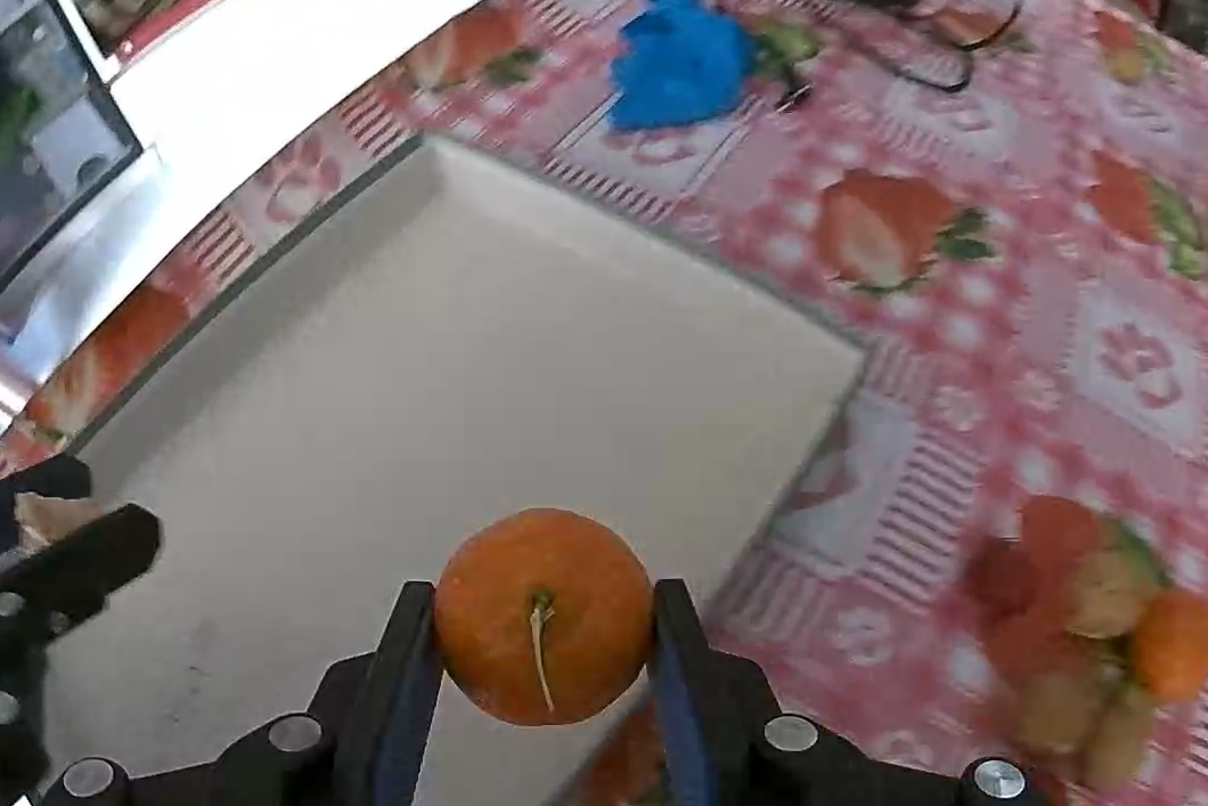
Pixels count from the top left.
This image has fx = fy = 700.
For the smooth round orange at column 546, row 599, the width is 3 centimetres.
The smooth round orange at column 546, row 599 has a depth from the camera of 10 centimetres.
